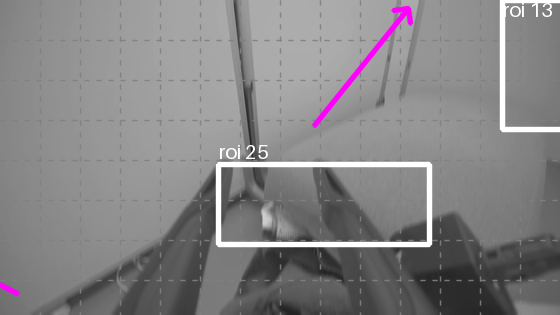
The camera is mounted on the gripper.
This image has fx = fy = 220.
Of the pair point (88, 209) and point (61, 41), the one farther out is point (88, 209).
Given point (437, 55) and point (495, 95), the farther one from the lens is point (437, 55).
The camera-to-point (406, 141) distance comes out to 58 centimeters.
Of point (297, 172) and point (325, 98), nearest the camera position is point (297, 172).
